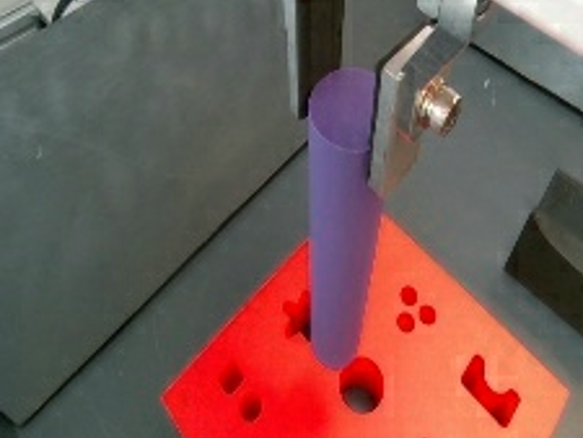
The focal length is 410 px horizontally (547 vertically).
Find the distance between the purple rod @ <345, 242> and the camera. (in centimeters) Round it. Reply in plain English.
Along the camera's viewing axis, the purple rod @ <345, 242> is 18 centimeters out.

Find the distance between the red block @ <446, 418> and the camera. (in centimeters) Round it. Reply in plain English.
Along the camera's viewing axis, the red block @ <446, 418> is 31 centimeters out.

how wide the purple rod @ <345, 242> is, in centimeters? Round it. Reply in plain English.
In reality, the purple rod @ <345, 242> is 3 centimeters wide.

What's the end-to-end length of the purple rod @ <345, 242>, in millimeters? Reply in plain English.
The actual length of the purple rod @ <345, 242> is close to 159 millimeters.

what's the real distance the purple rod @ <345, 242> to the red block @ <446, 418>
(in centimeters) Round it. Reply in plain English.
The red block @ <446, 418> lies at a distance from the purple rod @ <345, 242> of about 19 centimeters.

